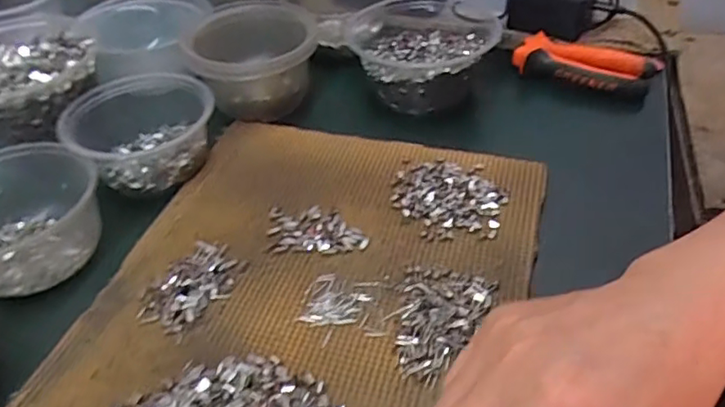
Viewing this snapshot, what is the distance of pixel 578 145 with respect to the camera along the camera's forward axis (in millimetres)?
532

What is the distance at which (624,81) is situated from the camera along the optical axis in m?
0.506

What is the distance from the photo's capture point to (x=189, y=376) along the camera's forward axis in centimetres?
31.9

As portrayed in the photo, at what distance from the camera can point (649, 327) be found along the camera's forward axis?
8.19 inches

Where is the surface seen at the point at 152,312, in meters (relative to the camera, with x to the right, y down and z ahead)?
(-0.130, 0.068, 0.357)

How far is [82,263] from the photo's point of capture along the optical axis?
1.311 ft

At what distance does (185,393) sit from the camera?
313 millimetres

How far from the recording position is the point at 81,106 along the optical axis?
451 millimetres

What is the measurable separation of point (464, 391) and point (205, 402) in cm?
14.2

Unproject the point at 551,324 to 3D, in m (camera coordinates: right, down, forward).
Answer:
(0.071, 0.045, 0.216)

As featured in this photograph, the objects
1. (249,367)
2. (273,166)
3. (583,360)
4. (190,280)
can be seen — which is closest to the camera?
(583,360)

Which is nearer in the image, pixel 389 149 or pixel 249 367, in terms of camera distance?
pixel 249 367

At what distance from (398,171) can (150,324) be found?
0.204 meters

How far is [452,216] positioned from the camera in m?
0.402

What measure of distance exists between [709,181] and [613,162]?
8.9 cm

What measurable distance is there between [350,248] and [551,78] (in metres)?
0.273

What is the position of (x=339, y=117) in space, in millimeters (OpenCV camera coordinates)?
(-22, -86, 572)

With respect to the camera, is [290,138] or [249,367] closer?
[249,367]

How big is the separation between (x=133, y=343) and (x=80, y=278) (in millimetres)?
83

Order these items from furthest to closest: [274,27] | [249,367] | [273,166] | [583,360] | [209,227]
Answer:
[274,27] > [273,166] > [209,227] > [249,367] > [583,360]

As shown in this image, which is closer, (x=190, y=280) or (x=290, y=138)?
(x=190, y=280)

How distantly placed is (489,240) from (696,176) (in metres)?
0.197

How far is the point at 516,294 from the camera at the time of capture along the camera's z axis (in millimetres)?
352
